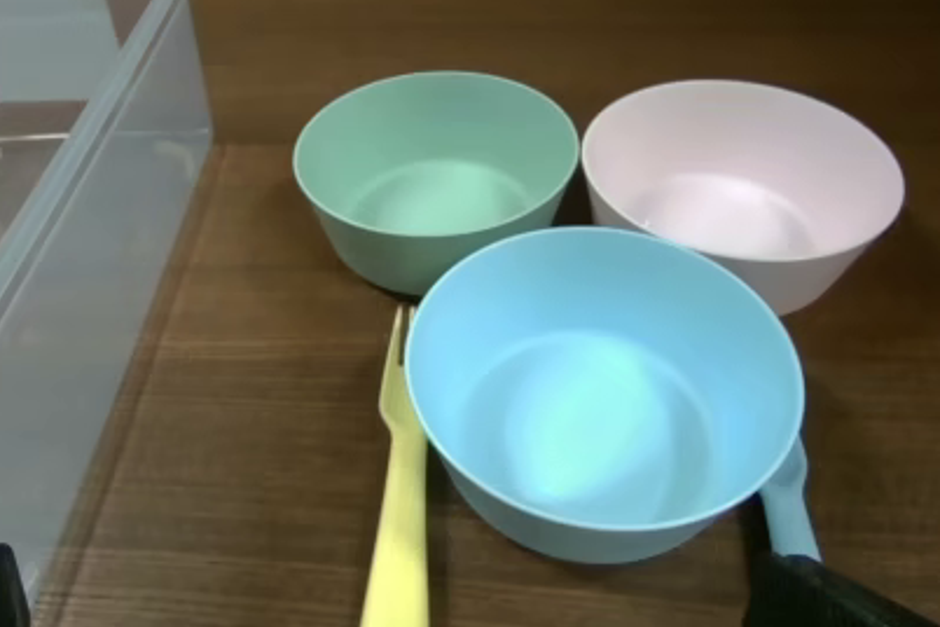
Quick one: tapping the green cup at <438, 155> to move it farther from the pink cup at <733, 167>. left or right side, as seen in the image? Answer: Right
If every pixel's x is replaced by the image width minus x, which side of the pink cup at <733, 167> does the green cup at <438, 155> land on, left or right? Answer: Right
